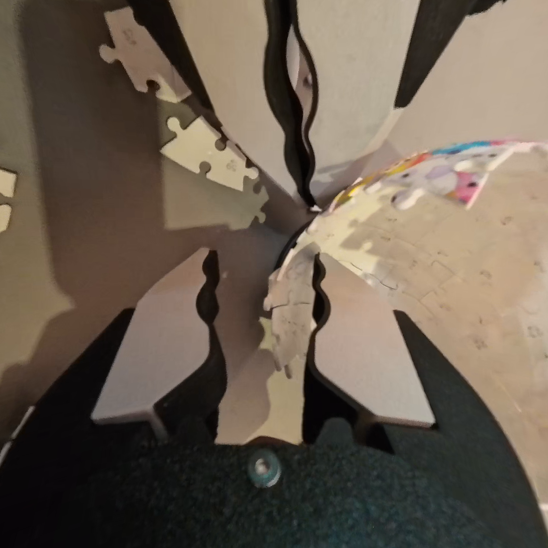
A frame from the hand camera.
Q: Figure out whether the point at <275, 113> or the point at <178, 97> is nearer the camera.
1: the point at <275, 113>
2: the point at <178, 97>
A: 1
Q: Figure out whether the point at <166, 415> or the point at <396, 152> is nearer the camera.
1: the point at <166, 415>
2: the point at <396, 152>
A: 1
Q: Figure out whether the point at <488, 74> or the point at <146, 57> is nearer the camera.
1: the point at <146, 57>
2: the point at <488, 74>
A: 1
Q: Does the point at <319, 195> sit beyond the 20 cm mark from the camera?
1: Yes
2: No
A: 2
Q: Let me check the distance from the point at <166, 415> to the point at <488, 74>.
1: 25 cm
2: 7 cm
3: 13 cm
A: 1
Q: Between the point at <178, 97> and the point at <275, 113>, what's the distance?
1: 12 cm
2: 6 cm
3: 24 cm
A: 2
